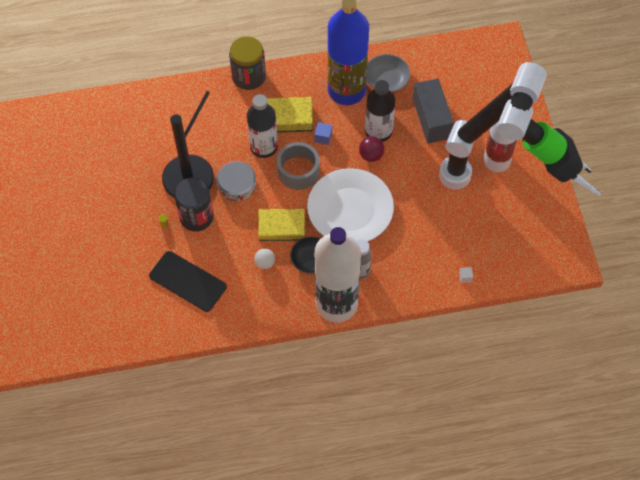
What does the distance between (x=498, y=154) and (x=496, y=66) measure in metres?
0.29

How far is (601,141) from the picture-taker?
3577mm

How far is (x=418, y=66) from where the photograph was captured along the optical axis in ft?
8.95

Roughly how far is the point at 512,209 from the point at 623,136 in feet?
3.84

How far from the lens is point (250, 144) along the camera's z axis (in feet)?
8.53

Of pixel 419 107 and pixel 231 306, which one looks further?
pixel 419 107

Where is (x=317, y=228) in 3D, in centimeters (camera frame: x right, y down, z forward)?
(-0.5, -2.4, 251.7)

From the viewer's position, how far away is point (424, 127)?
2.62 metres

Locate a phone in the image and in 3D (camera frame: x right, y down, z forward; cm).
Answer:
(188,281), at (-27.4, 8.7, 247.4)

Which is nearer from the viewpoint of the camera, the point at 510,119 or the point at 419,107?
the point at 510,119

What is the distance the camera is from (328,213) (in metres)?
2.55

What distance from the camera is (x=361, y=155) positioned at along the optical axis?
258.6cm

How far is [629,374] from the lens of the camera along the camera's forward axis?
3.24 meters

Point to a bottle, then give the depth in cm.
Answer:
[347, 54], 250.8 cm

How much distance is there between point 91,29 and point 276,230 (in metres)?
1.56

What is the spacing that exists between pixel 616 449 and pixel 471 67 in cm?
112.7

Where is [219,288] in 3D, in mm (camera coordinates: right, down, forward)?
(-209, 101, 2466)

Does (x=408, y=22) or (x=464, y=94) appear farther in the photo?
(x=408, y=22)

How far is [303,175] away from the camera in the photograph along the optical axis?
8.343 feet
